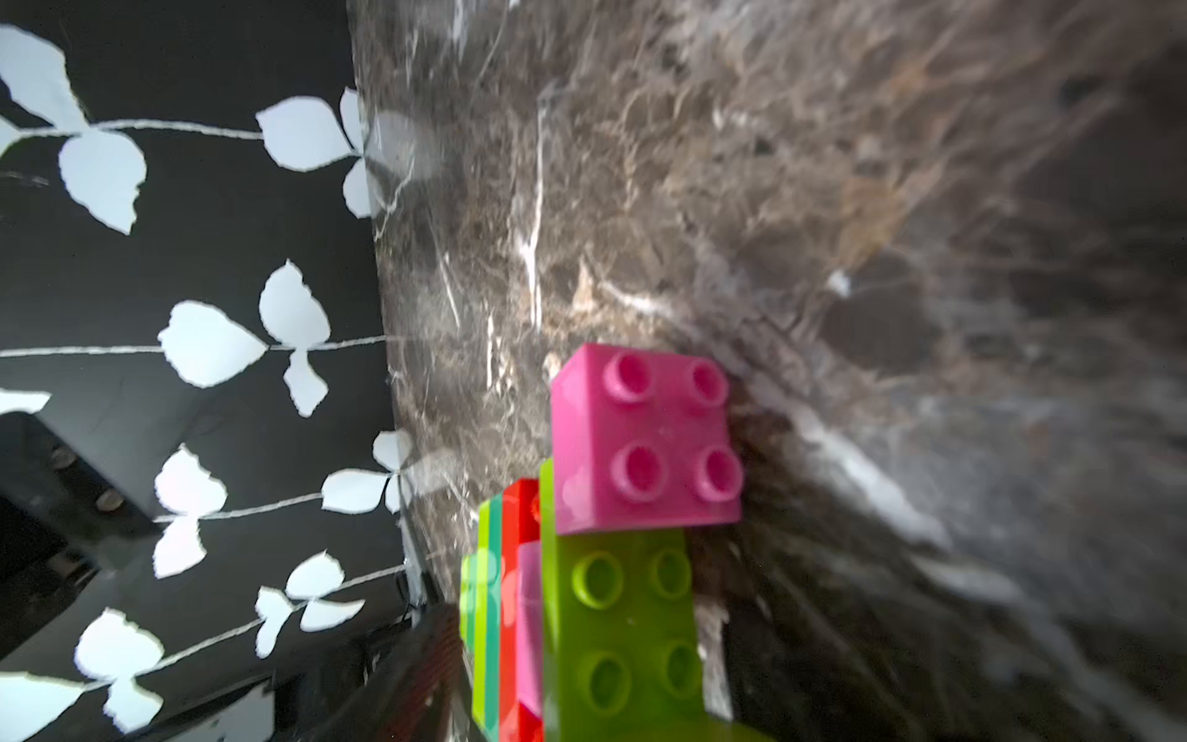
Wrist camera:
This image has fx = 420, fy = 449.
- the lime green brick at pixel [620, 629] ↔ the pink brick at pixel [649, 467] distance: 1.3 in
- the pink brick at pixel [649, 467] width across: 1.4 in
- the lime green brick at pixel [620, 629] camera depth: 3.2 in
